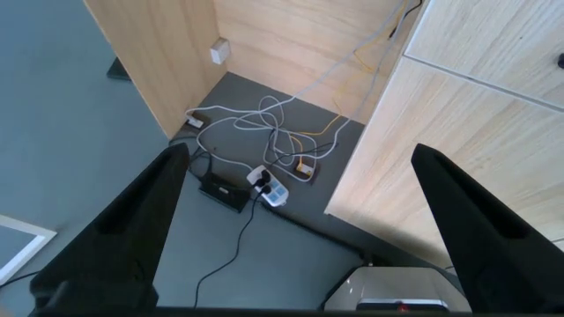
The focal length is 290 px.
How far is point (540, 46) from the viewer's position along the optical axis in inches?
13.81

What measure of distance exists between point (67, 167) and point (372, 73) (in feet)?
3.91

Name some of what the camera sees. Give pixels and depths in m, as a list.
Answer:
- cabinet [458, 97]: 0.450 m

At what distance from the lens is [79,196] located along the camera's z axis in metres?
1.09

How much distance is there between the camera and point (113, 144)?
1.19 metres

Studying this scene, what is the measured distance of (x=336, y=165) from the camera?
1.16 m

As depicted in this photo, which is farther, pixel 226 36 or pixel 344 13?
pixel 226 36

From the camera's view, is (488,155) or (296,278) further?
(296,278)

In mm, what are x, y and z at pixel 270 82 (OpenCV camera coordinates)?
(-55, -345, 1284)

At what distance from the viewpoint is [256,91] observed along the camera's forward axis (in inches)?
51.26

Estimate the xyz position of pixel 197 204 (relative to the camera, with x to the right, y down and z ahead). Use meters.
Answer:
(-0.311, 0.157, 1.080)

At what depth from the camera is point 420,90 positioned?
47.0 centimetres

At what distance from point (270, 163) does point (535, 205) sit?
0.79 meters

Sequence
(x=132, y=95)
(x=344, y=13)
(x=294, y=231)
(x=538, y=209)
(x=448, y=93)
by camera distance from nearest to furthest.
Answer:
1. (x=448, y=93)
2. (x=538, y=209)
3. (x=344, y=13)
4. (x=294, y=231)
5. (x=132, y=95)

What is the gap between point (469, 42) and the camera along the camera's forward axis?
1.254 ft

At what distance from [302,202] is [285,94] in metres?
0.49

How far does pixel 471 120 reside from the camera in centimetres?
47.4

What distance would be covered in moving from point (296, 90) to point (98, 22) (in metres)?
0.73
